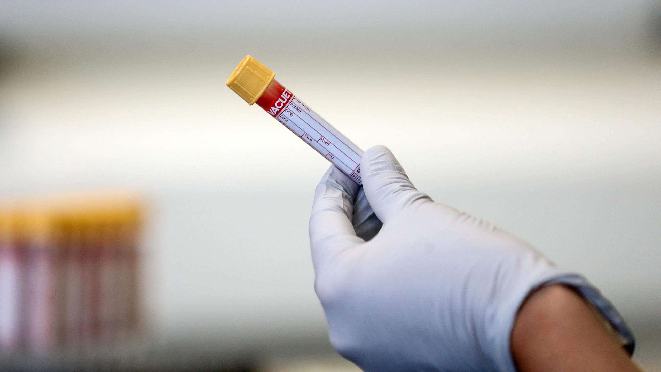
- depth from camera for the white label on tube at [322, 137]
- 22 cm
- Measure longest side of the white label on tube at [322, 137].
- 5 cm
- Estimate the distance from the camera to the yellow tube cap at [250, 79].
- 21 cm
